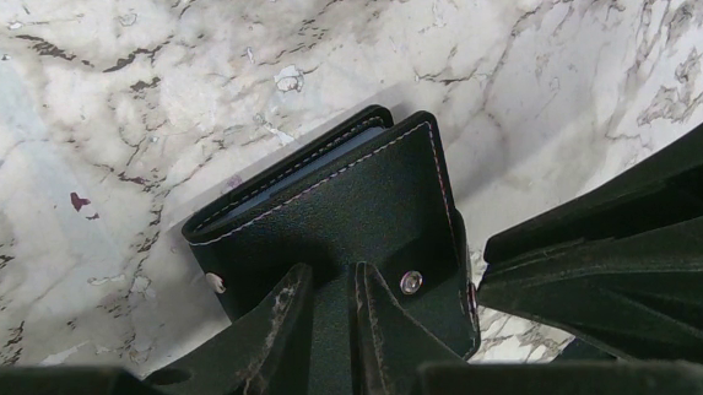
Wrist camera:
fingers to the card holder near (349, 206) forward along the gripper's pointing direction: 1.7cm
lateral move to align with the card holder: Right by 0.4cm
